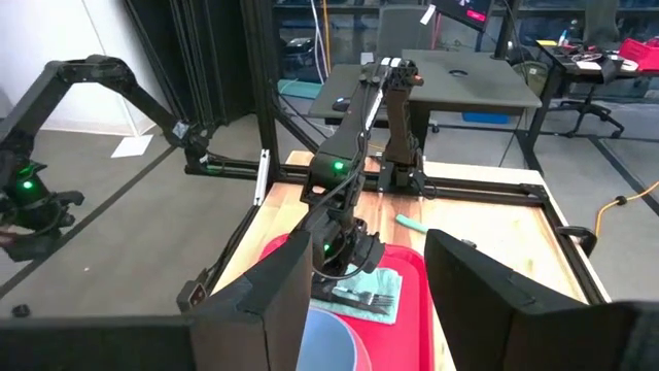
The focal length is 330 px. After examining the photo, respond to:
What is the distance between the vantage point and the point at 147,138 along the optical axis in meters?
2.99

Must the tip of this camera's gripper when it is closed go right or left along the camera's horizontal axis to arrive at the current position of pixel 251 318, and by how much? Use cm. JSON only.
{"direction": "left", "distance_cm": 2.5}

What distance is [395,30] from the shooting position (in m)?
2.70

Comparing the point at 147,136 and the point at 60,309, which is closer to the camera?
the point at 60,309

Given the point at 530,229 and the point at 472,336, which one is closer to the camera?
the point at 472,336

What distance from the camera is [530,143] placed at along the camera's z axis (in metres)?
2.69

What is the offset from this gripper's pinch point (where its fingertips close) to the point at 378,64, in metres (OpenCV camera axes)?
(0.060, -0.219, 0.448)

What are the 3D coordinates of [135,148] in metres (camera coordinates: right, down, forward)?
(-1.709, -0.305, 2.829)

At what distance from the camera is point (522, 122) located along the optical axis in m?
2.98

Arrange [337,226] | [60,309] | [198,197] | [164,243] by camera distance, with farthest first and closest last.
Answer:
[198,197] → [164,243] → [60,309] → [337,226]

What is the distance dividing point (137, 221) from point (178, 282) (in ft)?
2.14

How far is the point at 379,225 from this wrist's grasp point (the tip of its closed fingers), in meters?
0.72

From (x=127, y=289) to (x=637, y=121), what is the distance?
4250 millimetres

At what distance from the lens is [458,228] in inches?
31.46

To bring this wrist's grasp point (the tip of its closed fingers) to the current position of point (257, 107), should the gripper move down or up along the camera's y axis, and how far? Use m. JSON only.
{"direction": "up", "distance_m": 0.210}

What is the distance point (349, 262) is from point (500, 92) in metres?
0.92

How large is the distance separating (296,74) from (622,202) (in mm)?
3271

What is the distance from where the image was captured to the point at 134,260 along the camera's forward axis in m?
1.81

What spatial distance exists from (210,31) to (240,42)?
13.67 inches

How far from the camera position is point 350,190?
1.589ft

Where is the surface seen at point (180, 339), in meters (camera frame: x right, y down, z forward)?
(-0.016, 0.016, 0.035)

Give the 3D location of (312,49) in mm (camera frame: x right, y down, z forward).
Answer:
(-265, -1507, 3736)

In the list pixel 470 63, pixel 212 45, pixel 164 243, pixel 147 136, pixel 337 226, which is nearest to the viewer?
pixel 337 226

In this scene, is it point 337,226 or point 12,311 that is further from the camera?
point 12,311

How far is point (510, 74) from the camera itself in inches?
50.64

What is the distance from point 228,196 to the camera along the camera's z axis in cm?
227.1

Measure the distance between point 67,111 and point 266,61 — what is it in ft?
10.12
